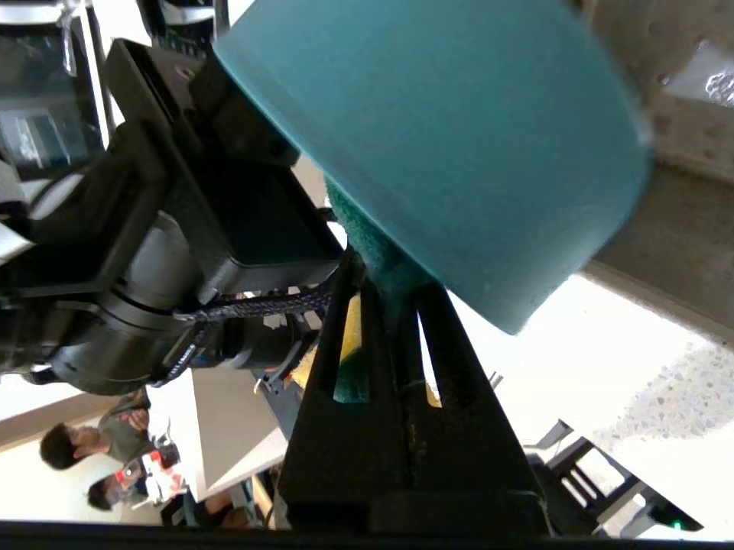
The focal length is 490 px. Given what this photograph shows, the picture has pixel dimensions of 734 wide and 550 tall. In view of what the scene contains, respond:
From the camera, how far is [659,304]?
0.258 metres

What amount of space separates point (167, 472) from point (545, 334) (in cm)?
167.6

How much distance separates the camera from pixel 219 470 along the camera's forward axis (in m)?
1.664

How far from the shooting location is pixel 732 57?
1.259 feet

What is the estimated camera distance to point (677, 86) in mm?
415

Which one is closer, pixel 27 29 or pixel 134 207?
pixel 134 207

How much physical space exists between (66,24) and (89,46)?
0.059 meters

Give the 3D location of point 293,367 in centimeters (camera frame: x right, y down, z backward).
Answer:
(-9.1, 11.4, -60.7)

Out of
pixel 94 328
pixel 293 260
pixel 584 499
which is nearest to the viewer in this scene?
pixel 293 260

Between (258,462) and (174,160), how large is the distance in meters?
1.778

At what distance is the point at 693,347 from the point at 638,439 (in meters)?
0.067

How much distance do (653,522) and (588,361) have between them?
94.4 cm

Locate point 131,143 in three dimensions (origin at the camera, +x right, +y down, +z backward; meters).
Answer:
(-0.090, -0.050, -0.183)

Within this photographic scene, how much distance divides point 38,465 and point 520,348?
3837mm

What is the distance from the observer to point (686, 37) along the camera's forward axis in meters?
0.402

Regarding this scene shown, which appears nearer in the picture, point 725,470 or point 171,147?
point 171,147

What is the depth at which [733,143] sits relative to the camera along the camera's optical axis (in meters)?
0.397

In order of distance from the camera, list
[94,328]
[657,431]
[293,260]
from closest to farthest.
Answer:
[293,260] < [94,328] < [657,431]

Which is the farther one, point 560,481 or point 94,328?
point 560,481

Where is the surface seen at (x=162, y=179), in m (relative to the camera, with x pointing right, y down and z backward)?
(-0.077, -0.036, -0.180)

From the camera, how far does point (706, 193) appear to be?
1.269 feet

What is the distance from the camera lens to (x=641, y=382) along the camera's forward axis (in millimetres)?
272

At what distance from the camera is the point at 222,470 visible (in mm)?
1674
